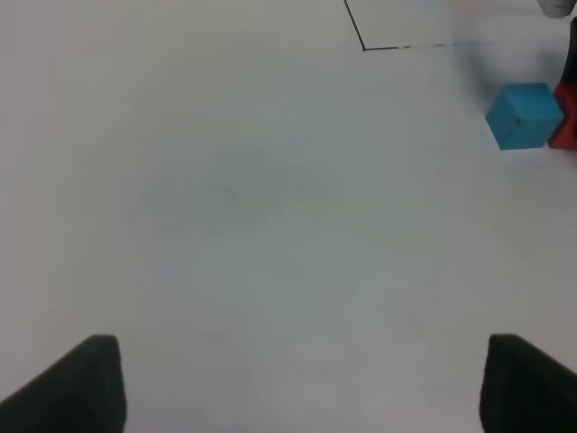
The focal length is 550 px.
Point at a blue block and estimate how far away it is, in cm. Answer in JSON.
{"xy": [526, 115], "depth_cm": 40.2}
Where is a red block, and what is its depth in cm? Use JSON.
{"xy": [563, 139], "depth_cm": 42.4}
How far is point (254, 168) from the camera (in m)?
0.402
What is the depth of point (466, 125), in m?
0.442
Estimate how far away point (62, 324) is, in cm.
32.2
